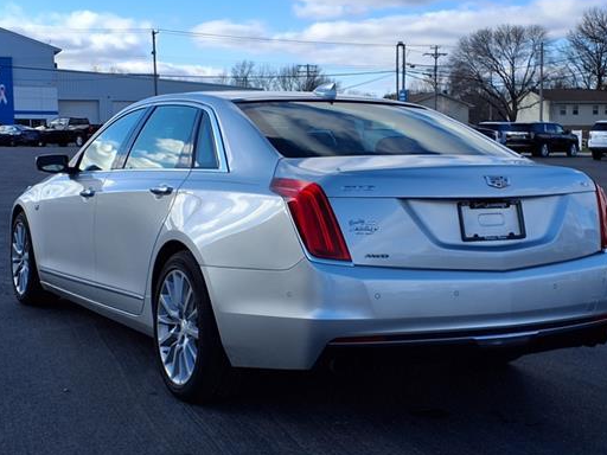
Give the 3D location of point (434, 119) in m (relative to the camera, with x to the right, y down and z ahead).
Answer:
(0.82, -0.68, 5.38)

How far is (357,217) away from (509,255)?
2.43ft

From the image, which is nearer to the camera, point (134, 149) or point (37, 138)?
point (134, 149)

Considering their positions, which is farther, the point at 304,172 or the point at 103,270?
the point at 103,270

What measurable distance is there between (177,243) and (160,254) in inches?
8.8

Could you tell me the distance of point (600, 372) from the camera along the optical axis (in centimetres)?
523

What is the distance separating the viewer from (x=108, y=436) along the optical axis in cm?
417

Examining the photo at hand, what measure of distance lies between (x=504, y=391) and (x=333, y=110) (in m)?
1.88

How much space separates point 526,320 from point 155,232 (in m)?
2.08

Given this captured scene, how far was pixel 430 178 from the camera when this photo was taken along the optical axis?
12.9 feet

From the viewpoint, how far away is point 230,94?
5101mm

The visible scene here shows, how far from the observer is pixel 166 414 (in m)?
4.46

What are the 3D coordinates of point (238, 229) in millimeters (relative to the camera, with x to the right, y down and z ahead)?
(-308, 8, 4111)

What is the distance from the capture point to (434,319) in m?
3.80

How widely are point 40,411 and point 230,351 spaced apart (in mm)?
1147

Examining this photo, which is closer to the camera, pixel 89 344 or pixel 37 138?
pixel 89 344

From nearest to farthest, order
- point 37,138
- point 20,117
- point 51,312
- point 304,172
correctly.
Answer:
point 304,172
point 51,312
point 37,138
point 20,117

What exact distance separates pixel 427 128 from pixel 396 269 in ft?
5.03

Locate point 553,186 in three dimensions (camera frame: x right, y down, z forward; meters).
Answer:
(1.22, -0.20, 4.19)

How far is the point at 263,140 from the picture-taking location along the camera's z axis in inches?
173

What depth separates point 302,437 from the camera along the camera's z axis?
13.5ft

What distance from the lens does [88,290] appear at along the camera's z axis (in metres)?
5.79

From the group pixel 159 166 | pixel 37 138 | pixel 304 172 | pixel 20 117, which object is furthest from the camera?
pixel 20 117
